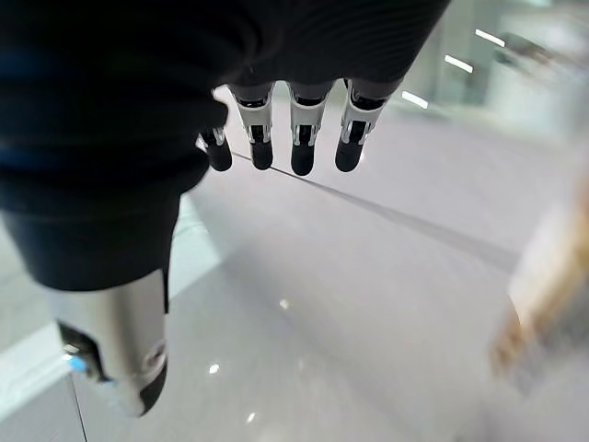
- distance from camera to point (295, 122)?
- 0.174 m.
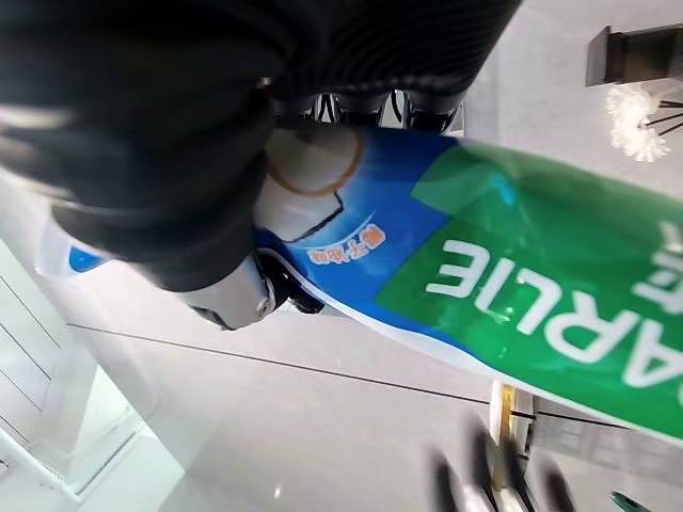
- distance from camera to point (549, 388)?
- 0.095 m.
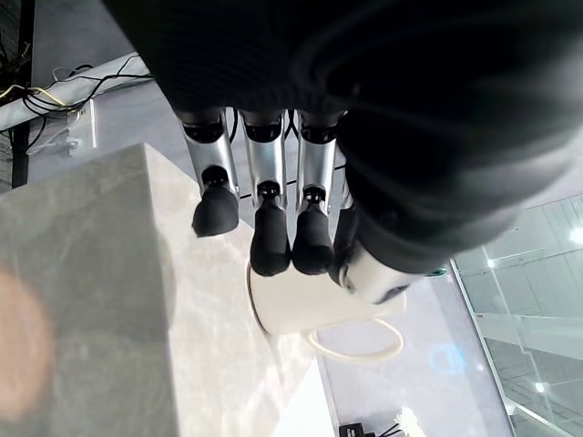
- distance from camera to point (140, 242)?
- 0.170 m.
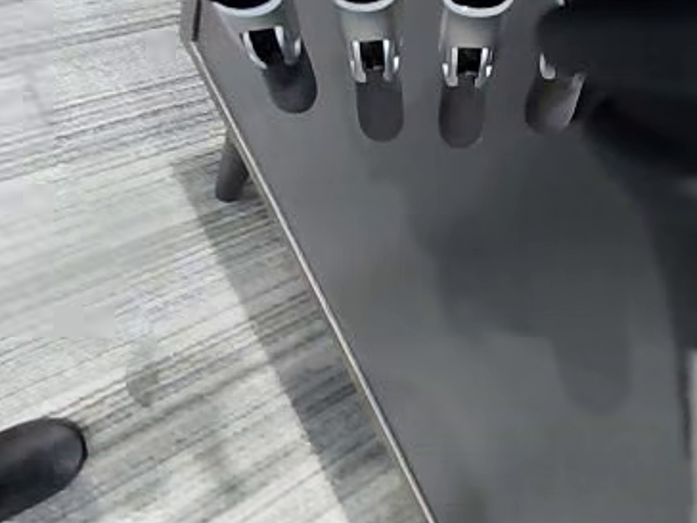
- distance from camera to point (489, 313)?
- 0.288 m.
